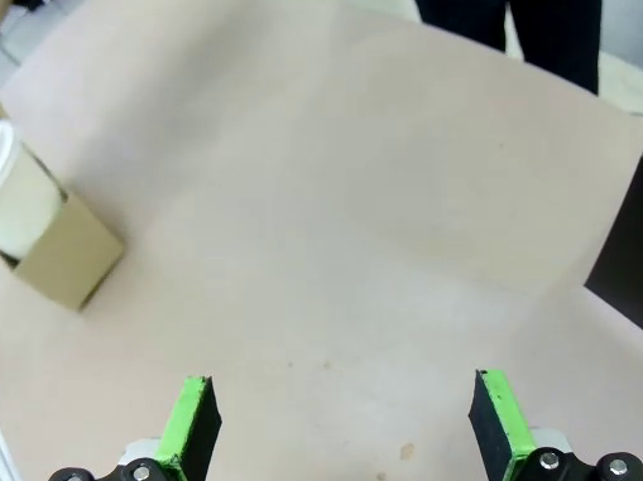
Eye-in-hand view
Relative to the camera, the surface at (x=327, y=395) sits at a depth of 11.6 inches.
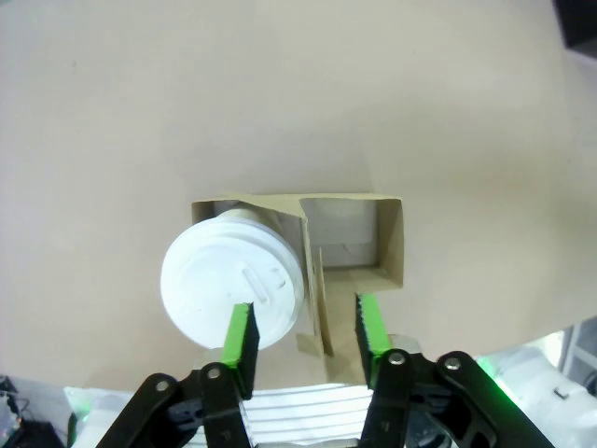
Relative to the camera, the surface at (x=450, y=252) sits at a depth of 15.3 inches.
